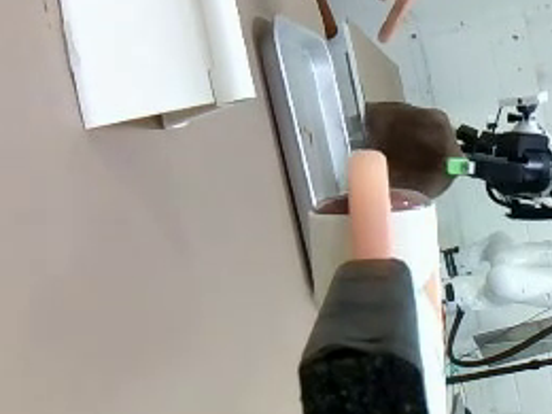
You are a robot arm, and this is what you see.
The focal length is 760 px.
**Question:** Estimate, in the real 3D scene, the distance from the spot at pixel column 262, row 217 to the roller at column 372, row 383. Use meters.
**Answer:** My estimate is 0.672m.

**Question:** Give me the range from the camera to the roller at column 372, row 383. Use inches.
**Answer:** Its depth is about 4.1in.

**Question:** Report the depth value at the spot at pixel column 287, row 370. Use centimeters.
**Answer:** Maybe 75.0cm.

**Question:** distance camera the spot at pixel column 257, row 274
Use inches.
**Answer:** Its depth is about 28.6in.

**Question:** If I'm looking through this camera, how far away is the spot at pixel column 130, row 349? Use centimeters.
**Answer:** 46.7cm.

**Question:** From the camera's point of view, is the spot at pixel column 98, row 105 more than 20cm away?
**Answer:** yes

